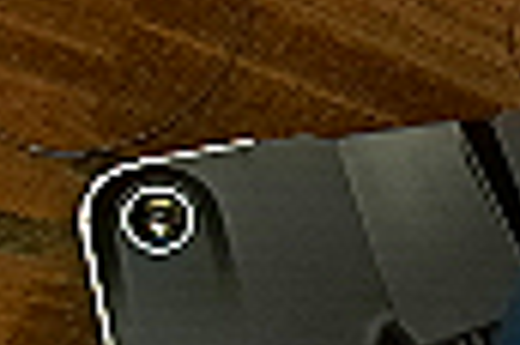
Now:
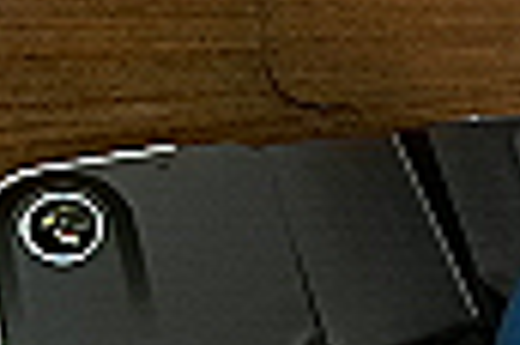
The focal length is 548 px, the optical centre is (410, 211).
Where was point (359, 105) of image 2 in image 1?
hidden
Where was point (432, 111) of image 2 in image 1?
hidden
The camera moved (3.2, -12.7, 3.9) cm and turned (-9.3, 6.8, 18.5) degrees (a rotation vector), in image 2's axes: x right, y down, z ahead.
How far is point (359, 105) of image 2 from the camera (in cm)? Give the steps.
Same point in image 1: hidden, so can't triangulate
Estimated depth ~ 91.5 cm
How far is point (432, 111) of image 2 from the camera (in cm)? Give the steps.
Same point in image 1: hidden, so can't triangulate
Estimated depth ~ 98.0 cm
